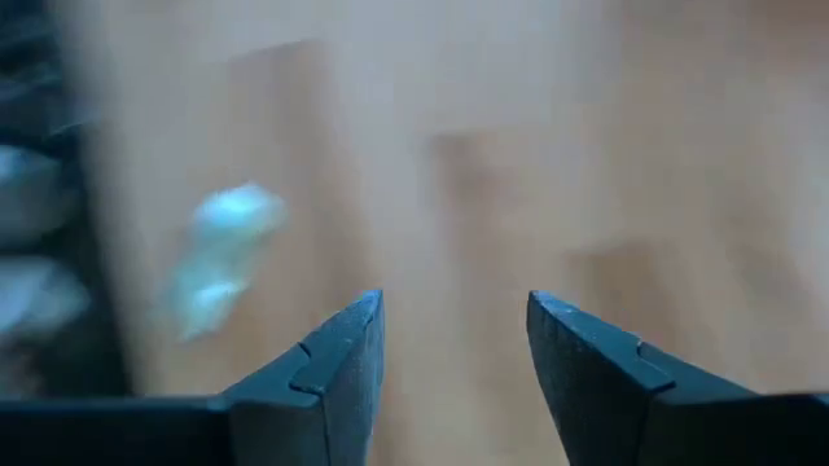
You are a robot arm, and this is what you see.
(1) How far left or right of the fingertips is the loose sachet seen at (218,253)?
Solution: Left: 95 millimeters
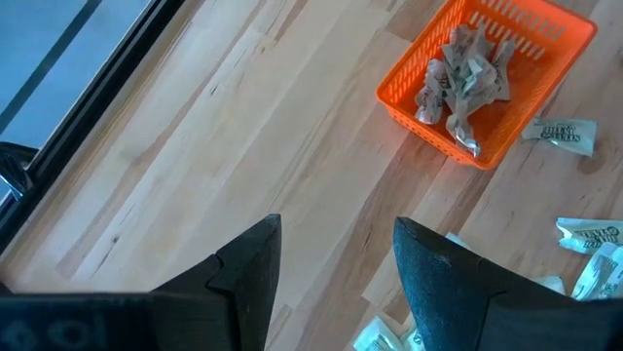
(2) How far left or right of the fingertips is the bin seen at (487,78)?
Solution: Right: 150 millimeters
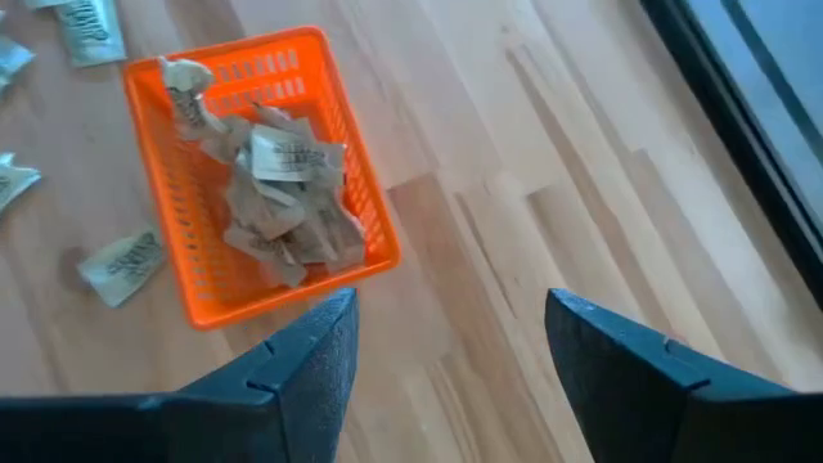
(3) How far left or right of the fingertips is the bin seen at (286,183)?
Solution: Left: 92 millimeters
